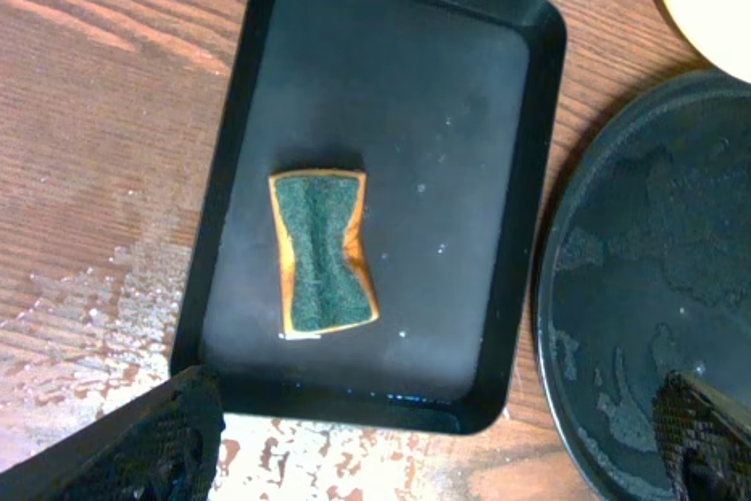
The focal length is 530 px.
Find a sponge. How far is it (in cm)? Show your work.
Location: (329, 305)
Edge pixels: (316, 169), (331, 331)
Span in the image = √((331 - 316)² + (331 - 169)²) = 163 px
Actual span ≈ 9.3 cm
Depth = focal length · actual span / span in the image = 530 · 9.3 / 163 = 30.2 cm
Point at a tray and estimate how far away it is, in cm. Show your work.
Location: (400, 58)
Edge pixels: (215, 156), (535, 224)
Span in the image = √((535 - 215)² + (224 - 156)²) = 327 px
Actual span ≈ 19.4 cm
Depth = focal length · actual span / span in the image = 530 · 19.4 / 327 = 31.4 cm
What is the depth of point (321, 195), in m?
0.29
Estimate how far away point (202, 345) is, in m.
0.30
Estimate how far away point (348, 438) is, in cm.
32.5
